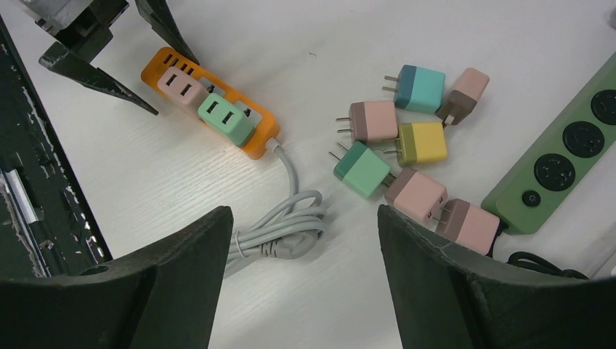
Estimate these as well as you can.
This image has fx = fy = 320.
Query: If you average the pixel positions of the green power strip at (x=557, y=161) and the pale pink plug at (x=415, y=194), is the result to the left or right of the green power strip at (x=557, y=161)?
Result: left
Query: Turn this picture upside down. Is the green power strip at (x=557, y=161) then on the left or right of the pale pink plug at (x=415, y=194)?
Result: left
